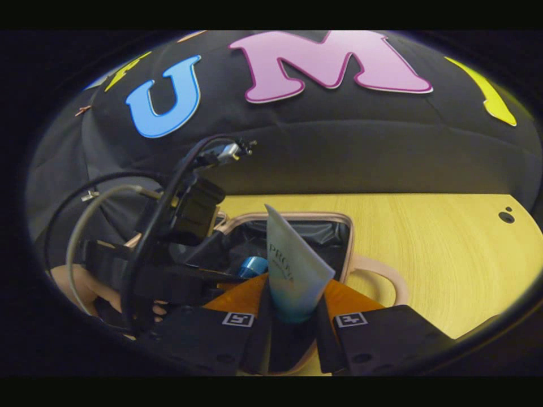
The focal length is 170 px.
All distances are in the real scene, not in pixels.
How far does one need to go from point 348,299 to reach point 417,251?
0.215 metres

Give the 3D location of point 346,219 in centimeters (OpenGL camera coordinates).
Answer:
(10.0, -2.3, -21.5)

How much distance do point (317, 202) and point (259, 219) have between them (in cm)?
16.8

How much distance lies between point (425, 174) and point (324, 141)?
266mm

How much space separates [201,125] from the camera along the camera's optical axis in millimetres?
372

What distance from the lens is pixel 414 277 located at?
0.486 ft

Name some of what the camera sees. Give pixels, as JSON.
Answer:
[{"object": "light wooden table", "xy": [436, 255]}, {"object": "white tube", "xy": [292, 260]}, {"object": "suitcase", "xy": [349, 249]}]

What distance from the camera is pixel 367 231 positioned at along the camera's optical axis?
0.272 m

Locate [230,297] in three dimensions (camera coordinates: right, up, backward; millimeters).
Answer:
(-28, -66, -90)

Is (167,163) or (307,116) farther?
(167,163)

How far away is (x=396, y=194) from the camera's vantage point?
0.345 m

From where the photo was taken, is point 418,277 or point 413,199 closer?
point 418,277

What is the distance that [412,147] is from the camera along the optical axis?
244 mm

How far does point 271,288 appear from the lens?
0.334 feet

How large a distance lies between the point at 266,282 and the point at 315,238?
151 mm

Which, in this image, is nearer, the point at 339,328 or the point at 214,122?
the point at 339,328

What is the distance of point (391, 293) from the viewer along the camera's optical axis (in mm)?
147

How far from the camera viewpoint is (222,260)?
11.27 inches
